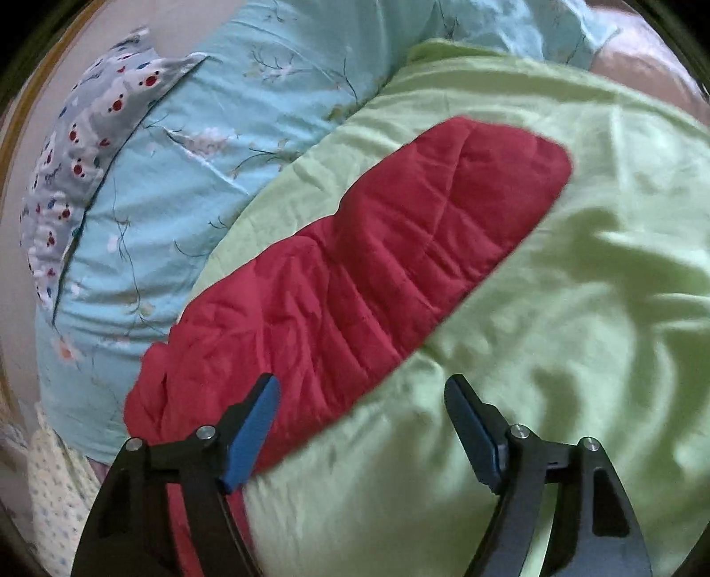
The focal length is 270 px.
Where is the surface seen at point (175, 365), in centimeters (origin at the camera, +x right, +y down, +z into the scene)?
(-15.4, 5.2, 18.7)

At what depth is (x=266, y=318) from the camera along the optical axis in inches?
7.47

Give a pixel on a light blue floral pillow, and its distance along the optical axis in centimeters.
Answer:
(187, 178), 32.2 centimeters

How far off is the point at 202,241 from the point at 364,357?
0.361 meters

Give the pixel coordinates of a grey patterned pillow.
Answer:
(80, 156)

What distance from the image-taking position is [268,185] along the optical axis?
0.363 metres

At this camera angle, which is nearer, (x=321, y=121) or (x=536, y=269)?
(x=536, y=269)

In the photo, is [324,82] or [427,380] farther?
[324,82]

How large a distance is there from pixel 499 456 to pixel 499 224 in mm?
108

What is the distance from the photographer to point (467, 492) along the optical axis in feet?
0.308

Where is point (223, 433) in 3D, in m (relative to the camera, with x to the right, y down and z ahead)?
(-0.043, 0.041, 0.072)

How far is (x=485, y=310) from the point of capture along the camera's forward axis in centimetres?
12.8

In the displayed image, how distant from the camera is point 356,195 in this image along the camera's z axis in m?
0.178

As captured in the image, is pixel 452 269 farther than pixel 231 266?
No

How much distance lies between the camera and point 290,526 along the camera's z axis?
14.2 centimetres

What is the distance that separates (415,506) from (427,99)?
36.0 centimetres

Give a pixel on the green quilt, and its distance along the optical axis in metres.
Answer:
(555, 333), 0.100 metres

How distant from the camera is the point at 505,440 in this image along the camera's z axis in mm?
67

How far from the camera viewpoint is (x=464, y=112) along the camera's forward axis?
0.641 feet

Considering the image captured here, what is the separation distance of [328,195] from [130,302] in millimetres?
405
